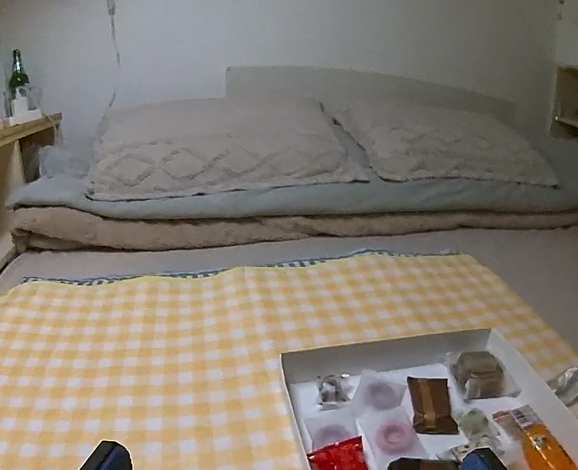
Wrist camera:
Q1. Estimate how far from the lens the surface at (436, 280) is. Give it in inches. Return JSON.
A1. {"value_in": 28.1}

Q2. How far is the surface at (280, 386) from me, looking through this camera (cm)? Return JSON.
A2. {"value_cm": 45.8}

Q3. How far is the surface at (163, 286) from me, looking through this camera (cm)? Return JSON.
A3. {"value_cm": 66.8}

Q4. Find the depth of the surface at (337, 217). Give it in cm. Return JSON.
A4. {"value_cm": 95.7}

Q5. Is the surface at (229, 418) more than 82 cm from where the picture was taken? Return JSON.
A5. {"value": false}

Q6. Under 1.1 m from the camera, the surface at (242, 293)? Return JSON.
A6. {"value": true}

